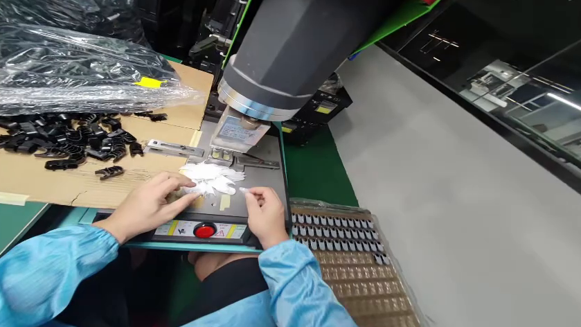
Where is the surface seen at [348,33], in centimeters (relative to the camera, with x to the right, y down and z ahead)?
(6.6, -19.4, 23.4)

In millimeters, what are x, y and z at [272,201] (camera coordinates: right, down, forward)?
(-37, 98, 449)

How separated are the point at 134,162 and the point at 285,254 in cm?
38.5

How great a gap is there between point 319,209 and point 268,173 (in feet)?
1.413

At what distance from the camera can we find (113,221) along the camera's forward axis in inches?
12.97

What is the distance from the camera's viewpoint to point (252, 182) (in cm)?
56.0

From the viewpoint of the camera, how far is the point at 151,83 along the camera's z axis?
1.659 feet

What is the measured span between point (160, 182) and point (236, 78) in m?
0.255

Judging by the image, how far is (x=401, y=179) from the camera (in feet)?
6.114

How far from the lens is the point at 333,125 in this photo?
2.724 meters

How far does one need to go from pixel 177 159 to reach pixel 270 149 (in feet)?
0.957

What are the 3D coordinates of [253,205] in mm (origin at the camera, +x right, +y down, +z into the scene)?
(-75, 108, 445)

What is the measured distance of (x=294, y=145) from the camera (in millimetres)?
2014

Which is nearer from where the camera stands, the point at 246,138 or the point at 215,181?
the point at 246,138

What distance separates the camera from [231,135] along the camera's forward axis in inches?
16.11

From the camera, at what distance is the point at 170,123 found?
0.588 m

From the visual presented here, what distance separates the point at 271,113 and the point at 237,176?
0.265 metres

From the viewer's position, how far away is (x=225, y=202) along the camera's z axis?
19.34 inches

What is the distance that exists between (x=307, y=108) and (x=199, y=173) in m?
1.345
